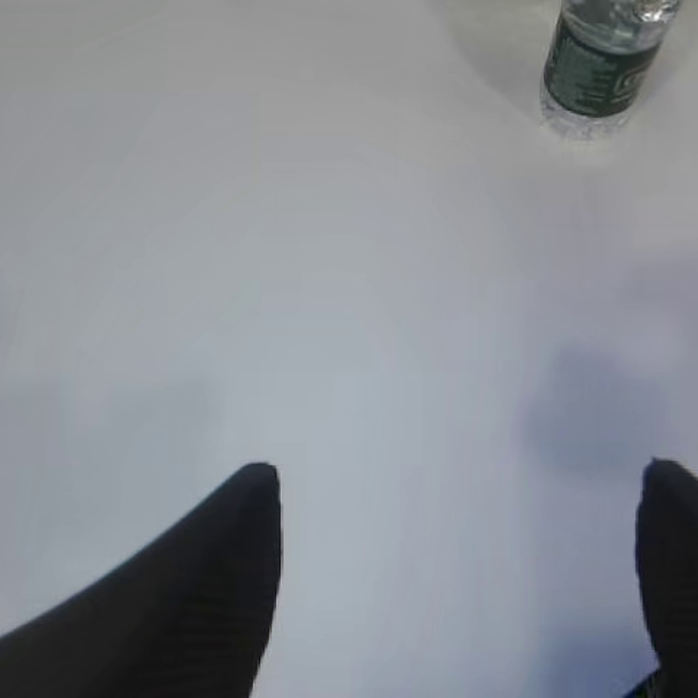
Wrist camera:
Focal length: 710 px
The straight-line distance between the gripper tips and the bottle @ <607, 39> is 31.9cm.
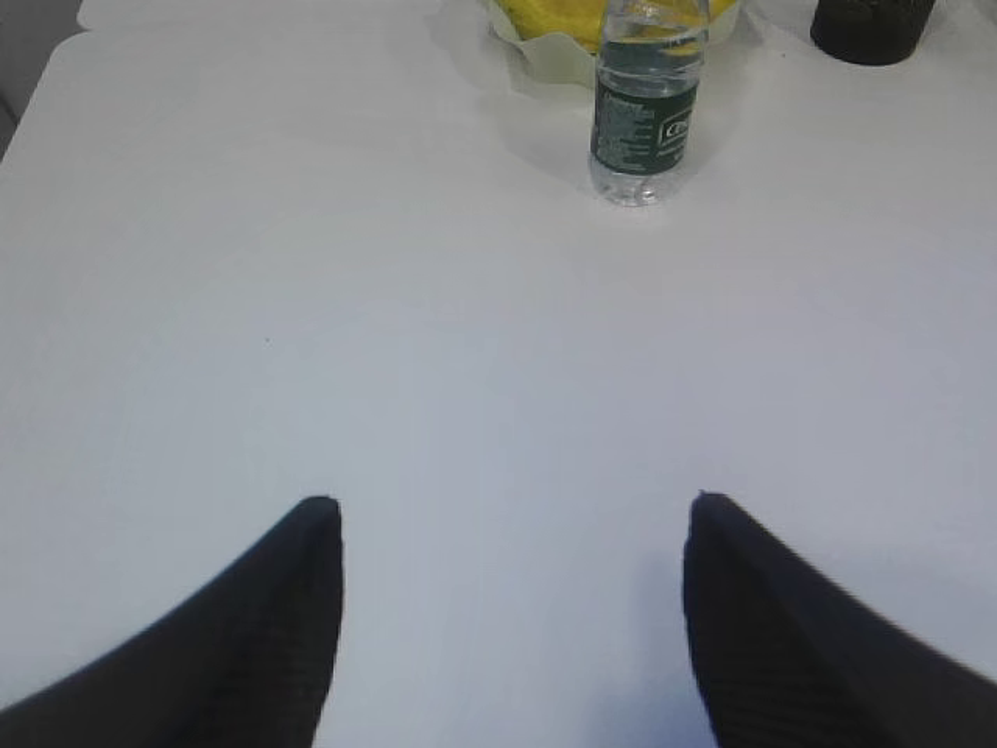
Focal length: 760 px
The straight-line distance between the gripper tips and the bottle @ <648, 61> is 35.8cm.
